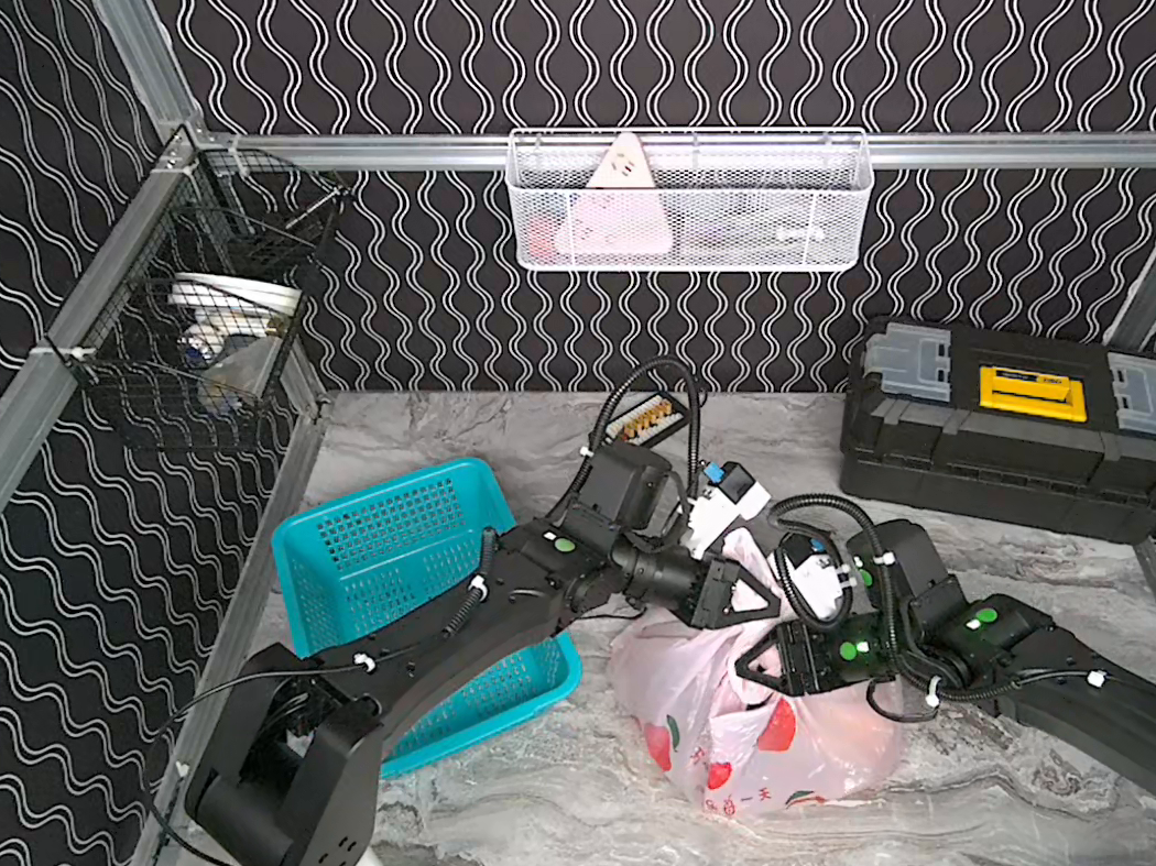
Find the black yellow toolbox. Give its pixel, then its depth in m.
(1124, 427), 0.952 m
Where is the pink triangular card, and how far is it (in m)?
(595, 222), 0.889 m
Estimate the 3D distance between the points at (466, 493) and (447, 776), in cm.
33.5
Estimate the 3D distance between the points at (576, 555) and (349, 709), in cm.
21.6
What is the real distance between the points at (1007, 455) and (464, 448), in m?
0.721
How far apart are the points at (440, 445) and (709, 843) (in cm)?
65.2
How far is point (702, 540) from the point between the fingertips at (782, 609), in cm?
10.8
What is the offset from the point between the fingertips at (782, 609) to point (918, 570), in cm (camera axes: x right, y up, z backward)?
9.3, 4.7, 10.7
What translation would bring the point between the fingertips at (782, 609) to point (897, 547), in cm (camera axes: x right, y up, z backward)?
7.4, 6.6, 11.6
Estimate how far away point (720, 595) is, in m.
0.723
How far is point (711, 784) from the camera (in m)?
0.780
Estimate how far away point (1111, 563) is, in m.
1.050
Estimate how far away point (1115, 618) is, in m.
1.001
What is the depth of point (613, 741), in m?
0.901
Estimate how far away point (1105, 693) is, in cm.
53.4
